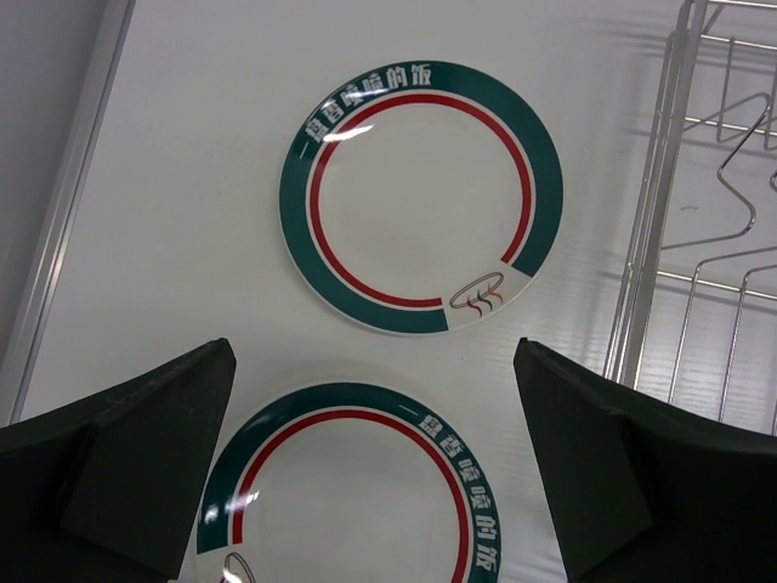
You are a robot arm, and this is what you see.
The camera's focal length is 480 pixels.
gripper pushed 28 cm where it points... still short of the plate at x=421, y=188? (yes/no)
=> no
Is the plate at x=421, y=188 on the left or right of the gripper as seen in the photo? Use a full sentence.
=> Relative to the end effector, the plate at x=421, y=188 falls on the right.
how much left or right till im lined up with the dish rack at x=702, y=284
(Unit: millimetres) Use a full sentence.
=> I need to move sideways to line up with the dish rack at x=702, y=284, and the move is 218 mm to the right.
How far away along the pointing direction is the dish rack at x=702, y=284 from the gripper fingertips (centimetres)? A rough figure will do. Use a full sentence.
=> Ignoring sideways offset, the dish rack at x=702, y=284 is ahead of the fingertips along the gripper's pointing direction by 13 cm.
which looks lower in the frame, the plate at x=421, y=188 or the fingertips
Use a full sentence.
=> In the frame, the fingertips appear lower than the plate at x=421, y=188.
